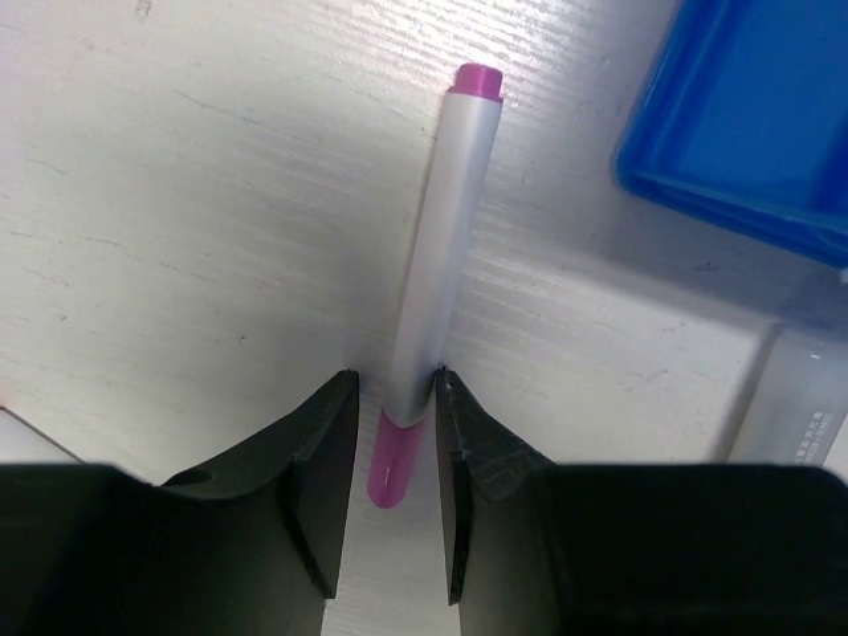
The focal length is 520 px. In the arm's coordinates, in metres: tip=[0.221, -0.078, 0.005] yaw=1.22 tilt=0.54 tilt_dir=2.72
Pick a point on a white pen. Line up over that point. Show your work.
White pen: pixel (469, 118)
Where the gripper would land: (395, 381)
Offset right in the picture ≈ 0.019 m
Offset up in the picture ≈ 0.070 m
Picture right, in the arm's axes = (cos(yaw), sin(yaw)) = (cos(1.22), sin(1.22)) = (0.344, 0.939)
Picture up, in the arm's axes = (-sin(yaw), cos(yaw)) = (-0.939, 0.344)
Move = offset right × picture right + offset up × picture up = 0.019 × (0.344, 0.939) + 0.070 × (-0.939, 0.344) = (-0.059, 0.042) m
New position = tip + move = (0.221, -0.078) + (-0.059, 0.042) = (0.162, -0.036) m
Distance to move = √((-0.059)² + 0.042²) = 0.072 m
Lined up before moving (within 0.02 m)? 0.072 ≥ 0.02, so no
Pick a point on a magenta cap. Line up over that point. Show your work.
Magenta cap: pixel (478, 80)
Where the gripper would land: (395, 381)
Offset right in the picture ≈ 0.020 m
Offset up in the picture ≈ 0.079 m
Picture right, in the arm's axes = (cos(yaw), sin(yaw)) = (cos(1.22), sin(1.22)) = (0.344, 0.939)
Picture up, in the arm's axes = (-sin(yaw), cos(yaw)) = (-0.939, 0.344)
Move = offset right × picture right + offset up × picture up = 0.020 × (0.344, 0.939) + 0.079 × (-0.939, 0.344) = (-0.067, 0.046) m
New position = tip + move = (0.221, -0.078) + (-0.067, 0.046) = (0.154, -0.032) m
Distance to move = √((-0.067)² + 0.046²) = 0.081 m
Lined up before moving (within 0.02 m)? 0.081 ≥ 0.02, so no
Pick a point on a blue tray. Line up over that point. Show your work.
Blue tray: pixel (737, 138)
Where the gripper would land: (395, 381)
Offset right in the picture ≈ 0.058 m
Offset up in the picture ≈ 0.066 m
Picture right, in the arm's axes = (cos(yaw), sin(yaw)) = (cos(1.22), sin(1.22)) = (0.344, 0.939)
Picture up, in the arm's axes = (-sin(yaw), cos(yaw)) = (-0.939, 0.344)
Move = offset right × picture right + offset up × picture up = 0.058 × (0.344, 0.939) + 0.066 × (-0.939, 0.344) = (-0.042, 0.077) m
New position = tip + move = (0.221, -0.078) + (-0.042, 0.077) = (0.179, -0.001) m
Distance to move = √((-0.042)² + 0.077²) = 0.088 m
Lined up before moving (within 0.02 m)? 0.088 ≥ 0.02, so no
